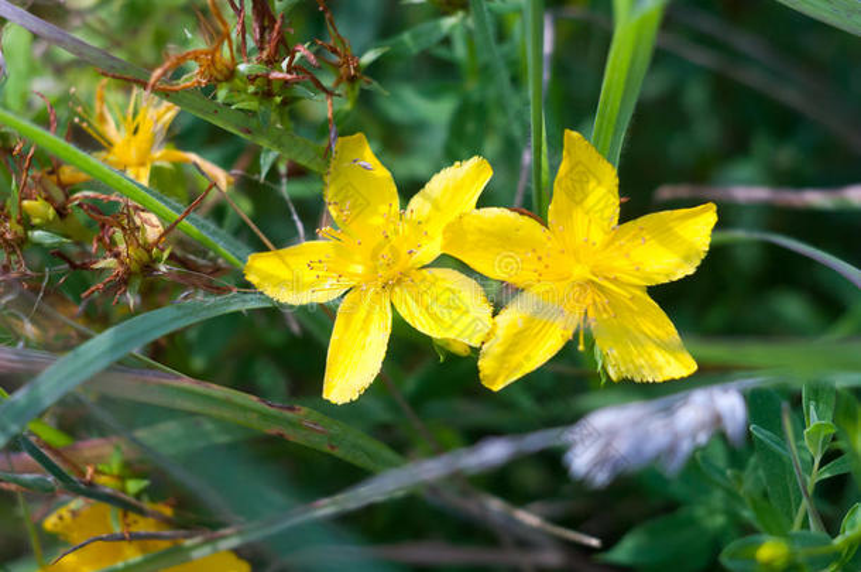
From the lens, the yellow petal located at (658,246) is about 4.1 in away.
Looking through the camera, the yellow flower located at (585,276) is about 4.2 in away.
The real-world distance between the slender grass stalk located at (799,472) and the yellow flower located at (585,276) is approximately 1.1 in.
